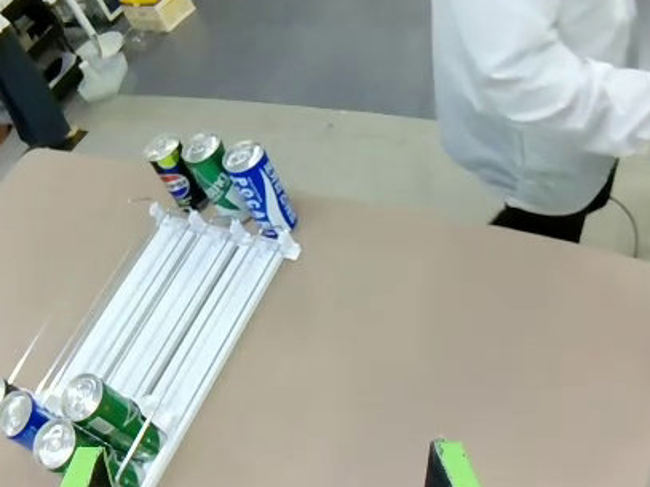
Please tell me whether the surface at (460, 312) or the rack at pixel (171, 315) is farther from the camera.
A) the rack at pixel (171, 315)
B) the surface at (460, 312)
A
From where this photo was taken, how far away is the surface at (601, 390)?
A) 25.6 centimeters
B) 6.5 centimeters
C) 50.7 centimeters
D) 12.9 centimeters
C
How far away does the surface at (449, 195) sit from the point where this was shot?
A) 361.6 centimeters
B) 81.3 centimeters
C) 762.5 centimeters
D) 171.5 centimeters
D
Tell me the distance from the camera to the surface at (82, 139).
A) 135.8 centimeters
B) 272.8 centimeters
B
Say the depth of the surface at (5, 334).
A) 87.9 centimeters
B) 141.4 centimeters
C) 54.7 centimeters
D) 227.4 centimeters
A
Tell me the distance from the camera to the surface at (7, 285).
A) 96.0 centimeters
B) 185.9 centimeters
A
